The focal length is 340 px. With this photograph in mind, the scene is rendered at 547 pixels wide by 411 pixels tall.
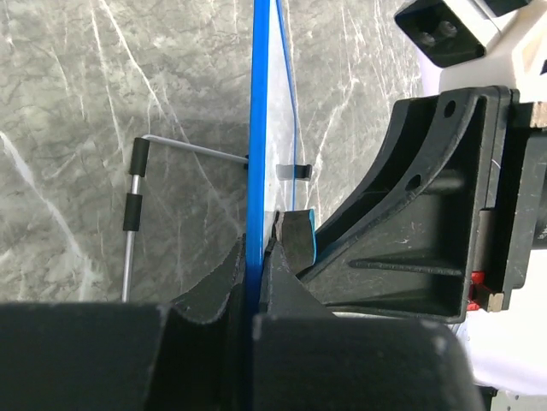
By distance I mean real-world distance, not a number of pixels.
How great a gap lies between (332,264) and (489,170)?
0.07m

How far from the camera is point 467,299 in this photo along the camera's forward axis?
0.14m

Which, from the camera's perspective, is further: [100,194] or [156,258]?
[156,258]

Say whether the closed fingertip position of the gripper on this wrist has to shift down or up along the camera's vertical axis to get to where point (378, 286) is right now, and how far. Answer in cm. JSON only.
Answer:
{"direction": "down", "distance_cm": 1.9}

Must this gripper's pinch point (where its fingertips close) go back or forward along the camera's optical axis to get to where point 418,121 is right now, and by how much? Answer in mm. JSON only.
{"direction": "forward", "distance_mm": 22}

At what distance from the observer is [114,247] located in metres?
0.23

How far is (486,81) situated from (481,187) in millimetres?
52

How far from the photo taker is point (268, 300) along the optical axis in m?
0.08

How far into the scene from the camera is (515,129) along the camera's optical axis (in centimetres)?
12.9

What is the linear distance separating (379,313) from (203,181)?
25.6 centimetres

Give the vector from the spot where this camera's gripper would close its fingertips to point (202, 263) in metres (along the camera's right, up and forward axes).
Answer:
(-0.051, -0.028, 0.128)

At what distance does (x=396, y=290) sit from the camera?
0.16 meters

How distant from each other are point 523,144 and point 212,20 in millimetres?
254

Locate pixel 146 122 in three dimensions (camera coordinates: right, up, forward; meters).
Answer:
(-0.092, 0.062, 0.243)

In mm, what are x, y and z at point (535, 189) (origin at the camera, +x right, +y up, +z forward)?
(106, 7, 133)

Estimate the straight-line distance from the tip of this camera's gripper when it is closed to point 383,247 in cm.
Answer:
5.6

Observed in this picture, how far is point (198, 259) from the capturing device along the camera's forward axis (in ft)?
0.90

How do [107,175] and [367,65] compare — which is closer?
[107,175]

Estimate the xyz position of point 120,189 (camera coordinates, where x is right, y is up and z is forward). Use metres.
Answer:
(-0.104, 0.012, 0.230)

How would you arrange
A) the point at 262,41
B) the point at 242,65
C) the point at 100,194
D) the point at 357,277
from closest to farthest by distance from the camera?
the point at 262,41, the point at 357,277, the point at 100,194, the point at 242,65

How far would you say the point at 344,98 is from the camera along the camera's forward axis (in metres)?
0.43

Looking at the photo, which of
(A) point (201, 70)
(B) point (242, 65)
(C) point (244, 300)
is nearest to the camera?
(C) point (244, 300)

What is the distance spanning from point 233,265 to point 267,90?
0.205 feet

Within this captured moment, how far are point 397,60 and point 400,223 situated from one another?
48.8cm

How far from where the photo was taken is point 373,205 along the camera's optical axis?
17.5cm

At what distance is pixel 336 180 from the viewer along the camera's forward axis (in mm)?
415

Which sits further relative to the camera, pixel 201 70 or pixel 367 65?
pixel 367 65
